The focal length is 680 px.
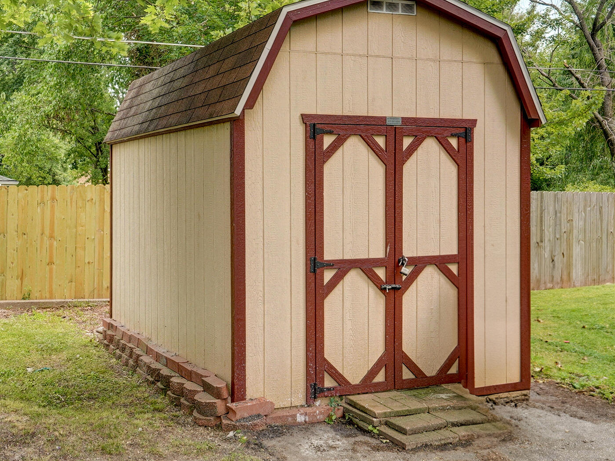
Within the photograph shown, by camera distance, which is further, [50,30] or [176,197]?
[50,30]

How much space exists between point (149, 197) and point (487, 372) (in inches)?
138

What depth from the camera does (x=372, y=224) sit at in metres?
5.53

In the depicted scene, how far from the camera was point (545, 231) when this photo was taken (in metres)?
13.2

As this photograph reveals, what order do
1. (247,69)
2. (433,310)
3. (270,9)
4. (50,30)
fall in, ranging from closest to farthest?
(247,69) → (433,310) → (270,9) → (50,30)

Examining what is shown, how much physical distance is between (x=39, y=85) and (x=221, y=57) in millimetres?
12312

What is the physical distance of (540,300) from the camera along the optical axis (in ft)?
39.1

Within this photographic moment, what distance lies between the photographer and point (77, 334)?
26.9 feet

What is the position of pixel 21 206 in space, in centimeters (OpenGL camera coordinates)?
(-440, 36, -987)

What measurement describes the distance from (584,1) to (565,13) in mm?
947

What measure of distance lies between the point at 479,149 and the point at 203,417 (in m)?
3.16

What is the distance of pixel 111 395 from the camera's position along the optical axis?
5664mm

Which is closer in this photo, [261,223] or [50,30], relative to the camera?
[261,223]

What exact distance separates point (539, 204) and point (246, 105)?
938 cm

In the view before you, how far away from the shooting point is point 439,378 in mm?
5927

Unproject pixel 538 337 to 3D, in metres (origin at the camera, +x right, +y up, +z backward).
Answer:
(2.79, -1.31, -9.05)

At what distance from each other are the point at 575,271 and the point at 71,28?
33.2ft

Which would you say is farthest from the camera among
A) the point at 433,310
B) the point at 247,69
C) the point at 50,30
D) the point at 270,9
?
the point at 50,30

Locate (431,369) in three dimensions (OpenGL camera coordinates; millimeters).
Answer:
(985, -1138, -5895)

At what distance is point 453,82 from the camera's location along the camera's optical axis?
5811 mm

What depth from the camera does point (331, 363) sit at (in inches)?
213

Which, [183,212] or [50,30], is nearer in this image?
[183,212]

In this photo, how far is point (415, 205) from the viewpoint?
5697 millimetres
